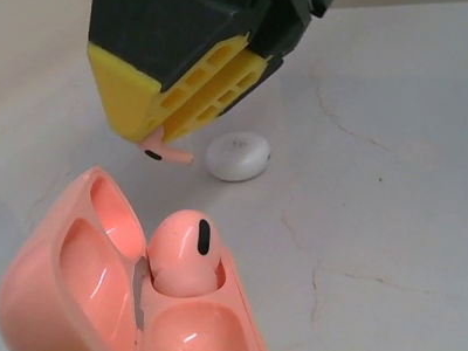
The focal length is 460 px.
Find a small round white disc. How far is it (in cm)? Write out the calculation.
Pixel: (238, 157)
Edges: (206, 157), (269, 157)
Span in pixels = 269 - 206 = 63 px
Actual span: about 4.7 cm
Depth = focal length * actual span / span in pixels = 460 * 4.7 / 63 = 34.3 cm
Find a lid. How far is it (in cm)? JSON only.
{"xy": [67, 303], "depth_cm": 5.5}
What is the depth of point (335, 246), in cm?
27.3
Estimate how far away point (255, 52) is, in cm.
19.2
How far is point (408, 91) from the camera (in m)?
0.391
